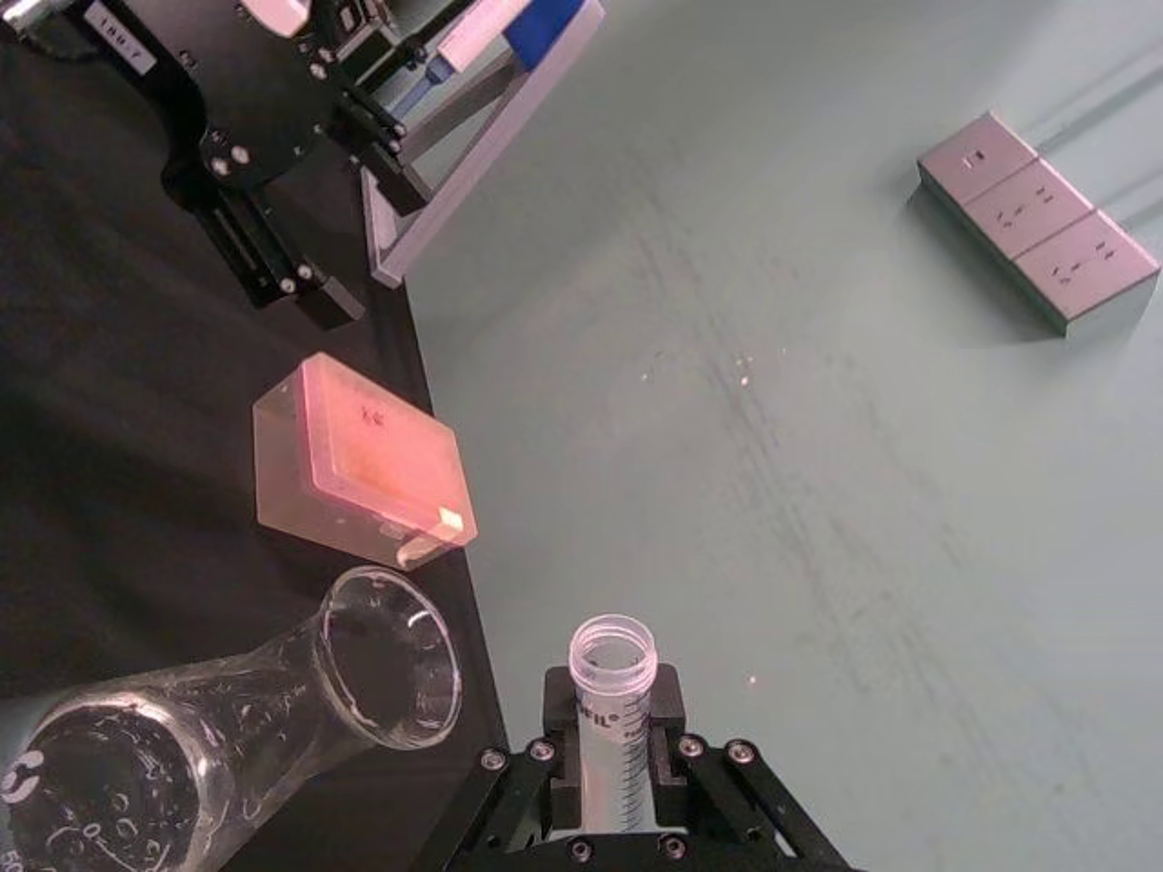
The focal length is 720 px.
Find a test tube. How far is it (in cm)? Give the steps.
Position in the image: (611, 649)
Edges: (578, 723), (647, 723)
Size in the image = 647 − 578 = 69 px
Physical size ≈ 1.4 cm
Distance = focal length × physical size / size in the image = 720 × 1.4 / 69 = 14.6 cm
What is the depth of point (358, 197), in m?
0.660
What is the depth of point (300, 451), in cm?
35.8
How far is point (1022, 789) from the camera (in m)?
0.584
